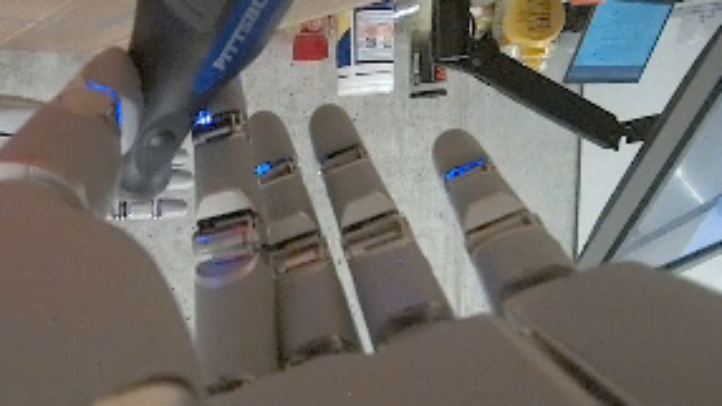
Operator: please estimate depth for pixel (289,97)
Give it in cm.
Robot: ~124 centimetres
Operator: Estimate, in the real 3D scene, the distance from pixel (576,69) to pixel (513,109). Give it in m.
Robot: ~0.29 metres
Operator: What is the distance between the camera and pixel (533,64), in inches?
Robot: ~47 inches
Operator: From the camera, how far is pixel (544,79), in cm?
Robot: ~96 centimetres
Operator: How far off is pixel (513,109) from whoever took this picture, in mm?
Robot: ~1985 millimetres
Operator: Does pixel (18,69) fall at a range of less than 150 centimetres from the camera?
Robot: yes
